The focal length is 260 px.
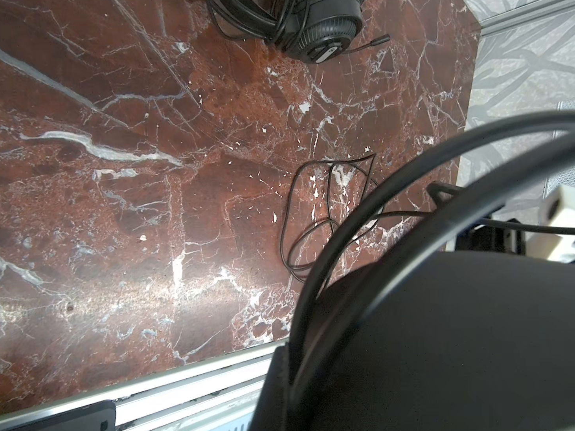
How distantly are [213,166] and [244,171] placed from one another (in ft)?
0.137

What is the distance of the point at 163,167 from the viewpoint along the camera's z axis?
0.293m

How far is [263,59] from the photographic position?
34.2 cm

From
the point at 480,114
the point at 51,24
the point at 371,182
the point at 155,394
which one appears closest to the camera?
the point at 51,24

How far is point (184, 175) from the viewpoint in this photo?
0.307 m

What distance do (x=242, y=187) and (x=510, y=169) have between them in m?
0.320

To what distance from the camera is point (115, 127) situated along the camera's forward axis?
26.4 cm

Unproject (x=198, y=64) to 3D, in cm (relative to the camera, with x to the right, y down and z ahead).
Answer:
(-9.9, -15.9, 29.9)

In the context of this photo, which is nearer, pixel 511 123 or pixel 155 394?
pixel 511 123

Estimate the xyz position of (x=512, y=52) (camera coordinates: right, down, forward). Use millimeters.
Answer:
(612, -415, 683)

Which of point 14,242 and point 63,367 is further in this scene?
point 63,367

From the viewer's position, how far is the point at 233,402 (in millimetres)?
386

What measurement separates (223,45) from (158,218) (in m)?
0.201

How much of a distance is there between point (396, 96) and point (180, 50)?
407mm

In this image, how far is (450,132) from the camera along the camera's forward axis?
66.5 centimetres

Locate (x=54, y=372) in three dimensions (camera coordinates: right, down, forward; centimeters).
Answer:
(-22.2, 14.0, 26.5)

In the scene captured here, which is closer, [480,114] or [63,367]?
[63,367]

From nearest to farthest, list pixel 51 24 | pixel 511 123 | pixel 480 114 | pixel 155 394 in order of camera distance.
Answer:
pixel 511 123 → pixel 51 24 → pixel 155 394 → pixel 480 114

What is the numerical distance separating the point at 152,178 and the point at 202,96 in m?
0.104

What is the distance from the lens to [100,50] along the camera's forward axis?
0.250m

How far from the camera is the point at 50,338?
0.260m

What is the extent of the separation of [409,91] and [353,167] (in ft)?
0.727

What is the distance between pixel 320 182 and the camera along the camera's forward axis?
1.406 ft
